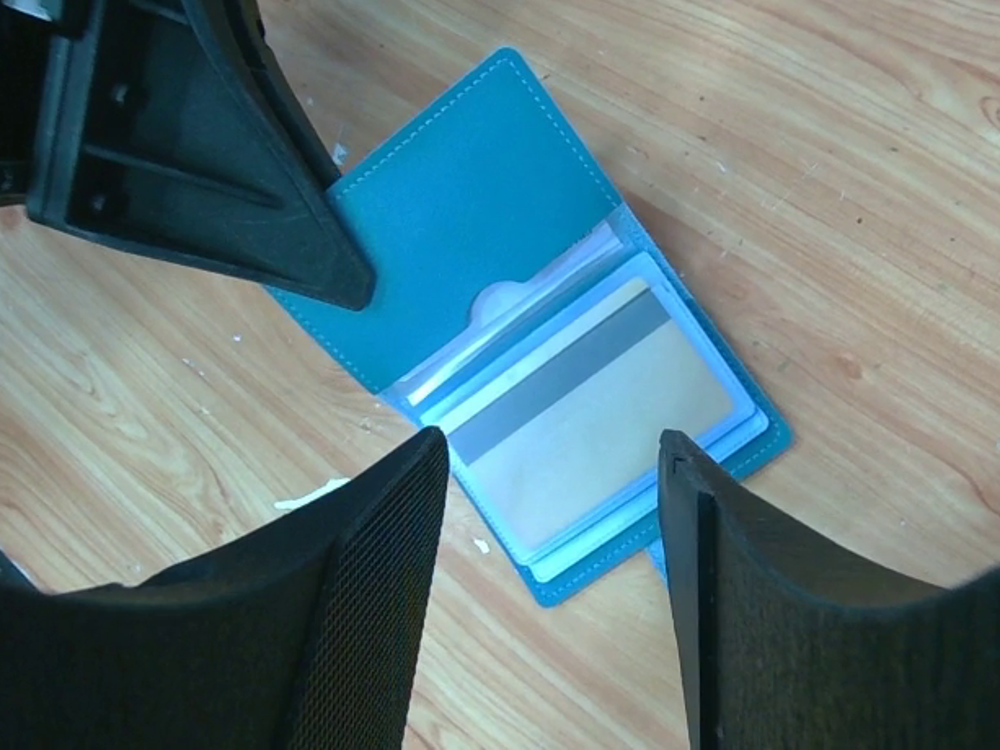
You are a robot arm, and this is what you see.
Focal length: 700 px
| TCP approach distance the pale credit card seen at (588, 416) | 5.4 cm. |
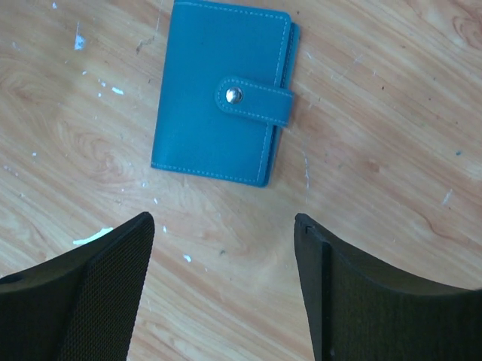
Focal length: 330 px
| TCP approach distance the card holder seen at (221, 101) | 7.7 cm. |
